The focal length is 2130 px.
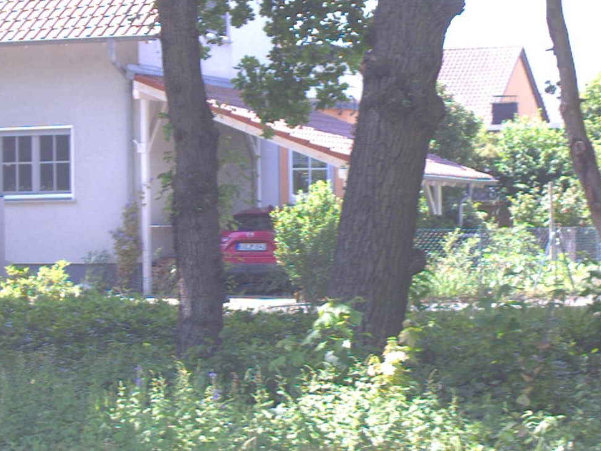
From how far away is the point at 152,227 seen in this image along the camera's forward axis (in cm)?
3464

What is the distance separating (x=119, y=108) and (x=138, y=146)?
702 mm

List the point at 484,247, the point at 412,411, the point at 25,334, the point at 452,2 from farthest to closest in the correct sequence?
the point at 484,247 > the point at 25,334 > the point at 452,2 > the point at 412,411

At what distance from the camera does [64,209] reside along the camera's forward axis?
35.3m

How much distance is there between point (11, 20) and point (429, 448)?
25163 mm

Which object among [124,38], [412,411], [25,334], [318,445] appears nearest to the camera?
[318,445]

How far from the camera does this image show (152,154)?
34.7 metres

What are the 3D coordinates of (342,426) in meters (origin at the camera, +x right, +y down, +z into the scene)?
(0.22, 1.04, 11.08)

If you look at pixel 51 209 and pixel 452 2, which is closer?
pixel 452 2

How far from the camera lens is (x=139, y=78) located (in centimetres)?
3491

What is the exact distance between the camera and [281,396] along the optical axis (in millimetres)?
11751

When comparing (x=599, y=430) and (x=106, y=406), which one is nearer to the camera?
(x=599, y=430)

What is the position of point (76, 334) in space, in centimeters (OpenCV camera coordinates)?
(-201, 97, 1906)

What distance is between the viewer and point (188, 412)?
44.3ft

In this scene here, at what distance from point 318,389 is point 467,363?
2251mm

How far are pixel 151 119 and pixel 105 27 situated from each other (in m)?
1.66

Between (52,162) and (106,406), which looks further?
(52,162)

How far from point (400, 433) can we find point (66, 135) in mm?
24693

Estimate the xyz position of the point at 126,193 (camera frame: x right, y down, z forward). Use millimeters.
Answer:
(-2866, -519, 34939)

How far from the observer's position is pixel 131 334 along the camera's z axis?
19075 mm

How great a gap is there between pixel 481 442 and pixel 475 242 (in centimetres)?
2581

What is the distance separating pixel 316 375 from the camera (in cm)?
1318

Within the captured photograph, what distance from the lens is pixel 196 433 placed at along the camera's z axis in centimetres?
1167
